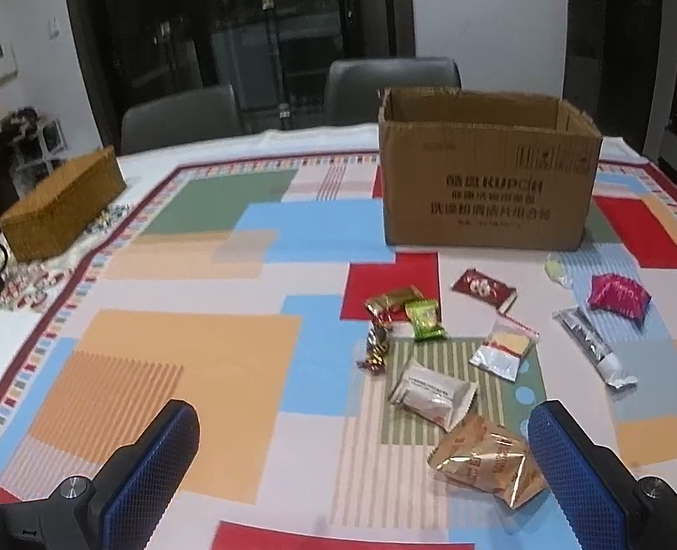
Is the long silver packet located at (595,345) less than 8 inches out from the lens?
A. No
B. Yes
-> A
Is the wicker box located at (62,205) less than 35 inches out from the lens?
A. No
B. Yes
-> B
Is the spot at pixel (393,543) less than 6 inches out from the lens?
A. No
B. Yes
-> A
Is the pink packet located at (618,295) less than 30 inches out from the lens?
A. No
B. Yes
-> B
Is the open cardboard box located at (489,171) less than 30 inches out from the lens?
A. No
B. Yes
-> B
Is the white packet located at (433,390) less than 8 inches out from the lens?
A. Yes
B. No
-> B
